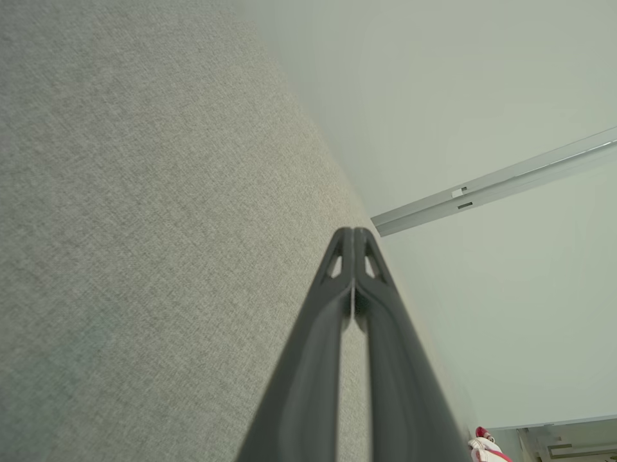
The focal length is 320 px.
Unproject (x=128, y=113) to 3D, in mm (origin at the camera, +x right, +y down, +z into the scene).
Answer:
(-98, -65, 176)

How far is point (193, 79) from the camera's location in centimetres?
22.6

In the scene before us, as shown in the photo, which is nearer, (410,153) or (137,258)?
(137,258)

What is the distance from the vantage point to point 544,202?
0.655m

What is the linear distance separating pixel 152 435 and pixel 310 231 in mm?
187

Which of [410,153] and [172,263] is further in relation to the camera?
[410,153]

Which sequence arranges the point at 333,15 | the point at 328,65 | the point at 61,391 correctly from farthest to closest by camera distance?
the point at 328,65, the point at 333,15, the point at 61,391

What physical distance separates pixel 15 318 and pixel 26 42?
0.402 feet

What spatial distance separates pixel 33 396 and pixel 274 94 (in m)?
0.295

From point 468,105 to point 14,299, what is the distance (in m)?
0.700

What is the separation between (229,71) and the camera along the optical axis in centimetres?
26.8

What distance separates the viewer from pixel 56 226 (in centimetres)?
13.6

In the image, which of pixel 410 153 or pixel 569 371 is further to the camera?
pixel 569 371

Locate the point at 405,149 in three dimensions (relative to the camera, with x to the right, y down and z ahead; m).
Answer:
(0.218, -0.184, 0.679)

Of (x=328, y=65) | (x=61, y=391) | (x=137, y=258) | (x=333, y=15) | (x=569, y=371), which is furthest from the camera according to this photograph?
(x=569, y=371)

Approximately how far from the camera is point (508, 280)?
790 millimetres

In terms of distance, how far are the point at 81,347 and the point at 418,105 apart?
2.171 feet

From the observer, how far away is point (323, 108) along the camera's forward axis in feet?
2.235

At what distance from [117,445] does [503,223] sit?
31.73 inches

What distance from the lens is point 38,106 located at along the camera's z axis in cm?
14.2

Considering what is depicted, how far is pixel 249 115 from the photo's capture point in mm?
269

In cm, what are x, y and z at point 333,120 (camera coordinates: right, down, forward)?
(5.6, -24.8, 68.8)

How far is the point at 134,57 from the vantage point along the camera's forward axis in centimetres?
19.1
